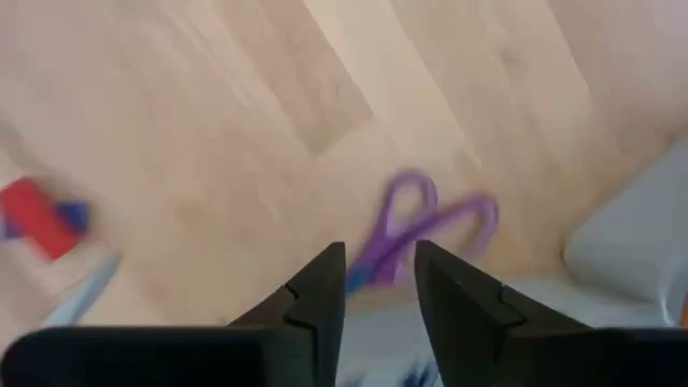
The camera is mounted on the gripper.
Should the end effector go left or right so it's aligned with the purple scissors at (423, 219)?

right

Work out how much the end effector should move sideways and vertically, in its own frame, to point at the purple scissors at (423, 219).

Go 0.044 m to the right and 0.048 m down.

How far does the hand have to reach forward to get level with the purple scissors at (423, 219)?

I'd say 0.130 m.

